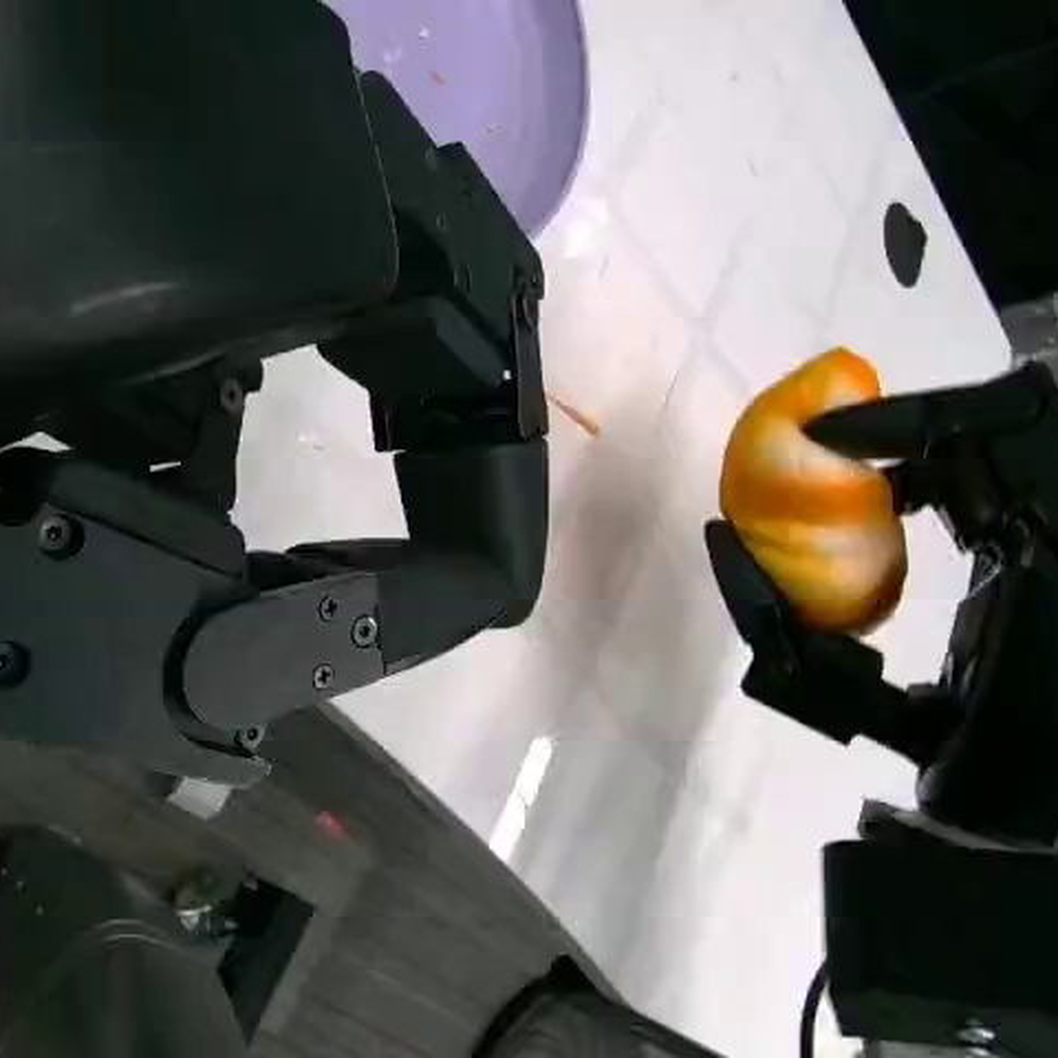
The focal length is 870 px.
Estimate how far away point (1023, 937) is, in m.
0.203
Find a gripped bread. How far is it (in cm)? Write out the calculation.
Location: (810, 519)
Endpoints: (788, 374), (831, 633)
Size in pixels = sqrt((831 - 788)**2 + (633 - 374)**2) = 263 px
Real size ~ 8.4 cm
Depth = focal length * real size / size in pixels = 870 * 8.4 / 263 = 27.8 cm
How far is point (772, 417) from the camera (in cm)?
27.0
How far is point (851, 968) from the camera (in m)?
0.217
